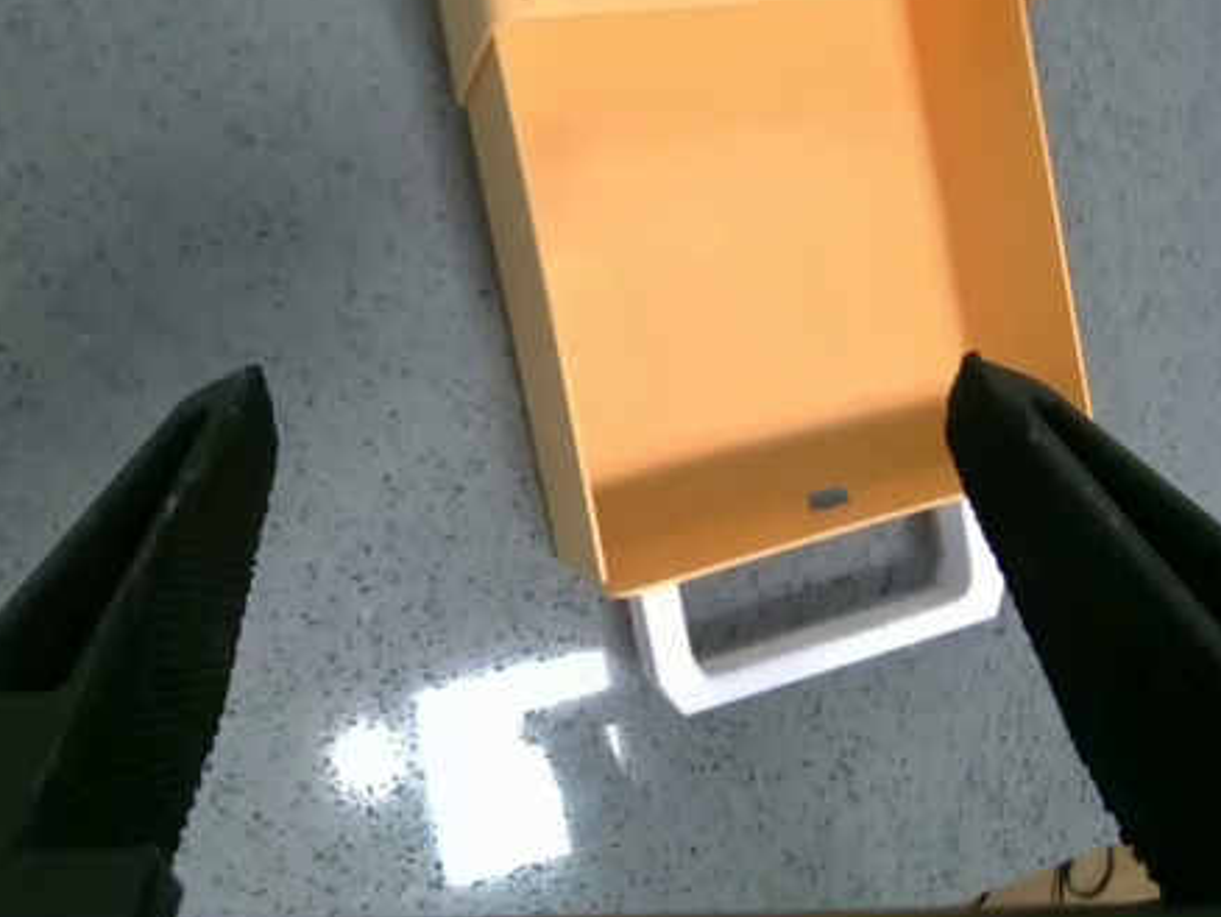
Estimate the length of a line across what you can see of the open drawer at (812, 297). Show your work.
True size: about 20.0 cm
Opposite edges: (511, 329), (1068, 270)
Size in the image = sqrt((1068 - 511)^2 + (329 - 270)^2) = 560 px
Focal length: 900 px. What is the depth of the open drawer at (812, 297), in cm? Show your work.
Distance from the camera = focal length * true size / size in the image = 900 * 20.0 / 560 = 32.1 cm
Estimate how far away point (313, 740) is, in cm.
31.5
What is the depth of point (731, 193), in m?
0.351
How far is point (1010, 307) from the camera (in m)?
0.344
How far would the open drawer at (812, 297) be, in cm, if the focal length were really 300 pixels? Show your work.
Distance from the camera = focal length * true size / size in the image = 300 * 20.0 / 560 = 10.7 cm
